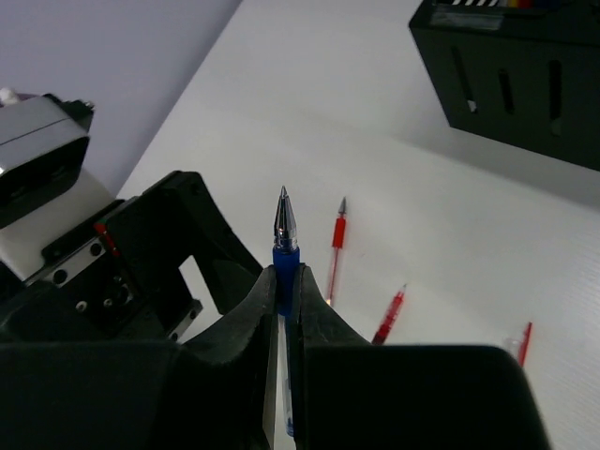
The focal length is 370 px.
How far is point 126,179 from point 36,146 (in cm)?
59.2

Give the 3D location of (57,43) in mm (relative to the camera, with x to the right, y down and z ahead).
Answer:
(-353, -266, 529)

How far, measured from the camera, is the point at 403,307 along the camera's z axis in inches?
12.28

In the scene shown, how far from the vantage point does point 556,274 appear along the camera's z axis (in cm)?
26.0

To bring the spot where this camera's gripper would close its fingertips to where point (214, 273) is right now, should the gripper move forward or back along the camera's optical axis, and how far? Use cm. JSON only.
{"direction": "forward", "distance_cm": 7.5}

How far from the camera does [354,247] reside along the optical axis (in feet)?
1.170

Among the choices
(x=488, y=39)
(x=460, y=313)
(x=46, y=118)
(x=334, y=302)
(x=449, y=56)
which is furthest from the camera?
(x=334, y=302)

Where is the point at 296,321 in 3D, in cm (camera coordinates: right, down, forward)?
(-0.1, 2.3, 9.1)

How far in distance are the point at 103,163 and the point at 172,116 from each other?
0.477 feet

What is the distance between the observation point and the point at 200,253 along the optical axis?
0.220 meters

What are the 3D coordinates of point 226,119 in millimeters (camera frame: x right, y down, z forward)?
(-111, -160, 546)

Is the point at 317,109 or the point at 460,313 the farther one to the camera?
the point at 317,109

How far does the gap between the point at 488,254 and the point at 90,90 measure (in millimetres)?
611

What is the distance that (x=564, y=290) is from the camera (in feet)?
0.835

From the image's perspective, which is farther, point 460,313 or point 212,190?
point 212,190

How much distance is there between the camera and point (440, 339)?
0.288 m

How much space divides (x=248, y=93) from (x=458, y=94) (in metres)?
0.333

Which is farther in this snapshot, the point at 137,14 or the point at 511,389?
the point at 137,14

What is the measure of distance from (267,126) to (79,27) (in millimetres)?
327

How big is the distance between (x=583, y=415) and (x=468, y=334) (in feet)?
0.260

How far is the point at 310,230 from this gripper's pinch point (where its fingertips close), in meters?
0.244

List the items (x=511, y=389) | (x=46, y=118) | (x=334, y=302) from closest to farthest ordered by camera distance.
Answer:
(x=511, y=389) → (x=46, y=118) → (x=334, y=302)

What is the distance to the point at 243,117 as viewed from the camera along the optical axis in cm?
52.4

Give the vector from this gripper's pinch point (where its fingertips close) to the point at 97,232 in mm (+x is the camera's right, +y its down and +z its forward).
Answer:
(-95, -17, 32)

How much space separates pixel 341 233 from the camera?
0.365 meters

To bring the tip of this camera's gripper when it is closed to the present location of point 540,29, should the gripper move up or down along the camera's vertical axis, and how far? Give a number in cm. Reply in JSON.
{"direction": "up", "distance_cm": 12.4}

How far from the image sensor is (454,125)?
337 millimetres
